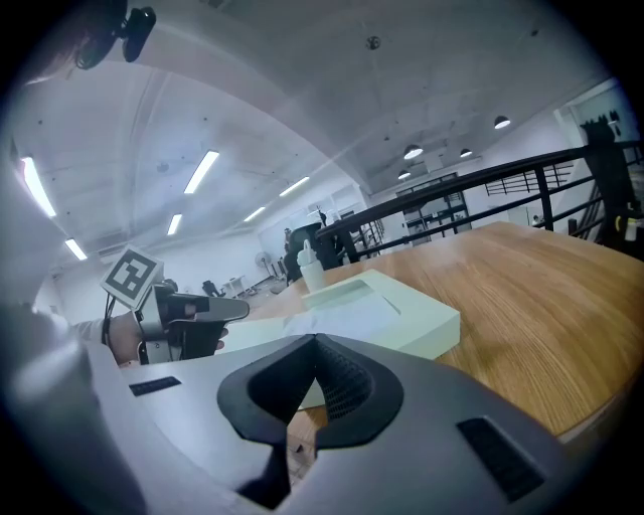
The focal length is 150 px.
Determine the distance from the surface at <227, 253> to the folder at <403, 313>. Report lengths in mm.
Just about 6353 mm.
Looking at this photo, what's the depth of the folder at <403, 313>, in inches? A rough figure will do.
Looks like 8 in.
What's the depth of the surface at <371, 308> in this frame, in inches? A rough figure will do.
13 in or so.
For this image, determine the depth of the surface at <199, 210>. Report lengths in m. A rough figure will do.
3.80 m, roughly.
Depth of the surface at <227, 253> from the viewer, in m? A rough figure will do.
Around 5.38 m.
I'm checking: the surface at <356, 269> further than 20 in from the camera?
yes
